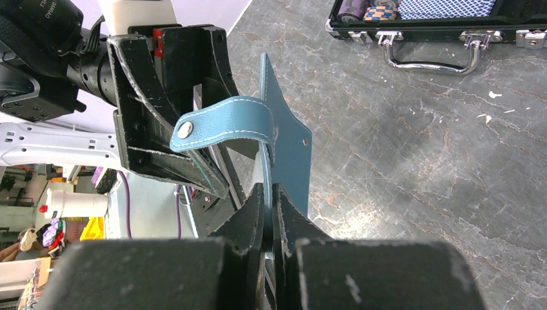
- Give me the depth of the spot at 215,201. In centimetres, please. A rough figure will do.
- 55 cm
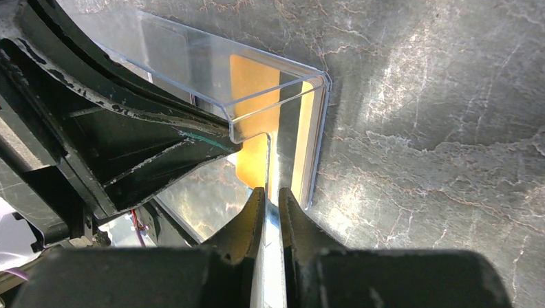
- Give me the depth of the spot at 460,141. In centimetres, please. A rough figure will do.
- 11 cm
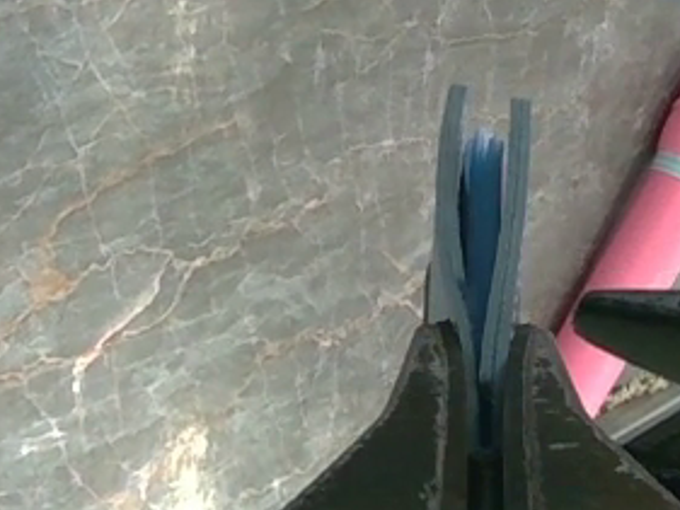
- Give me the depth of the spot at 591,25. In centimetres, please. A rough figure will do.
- 40 cm
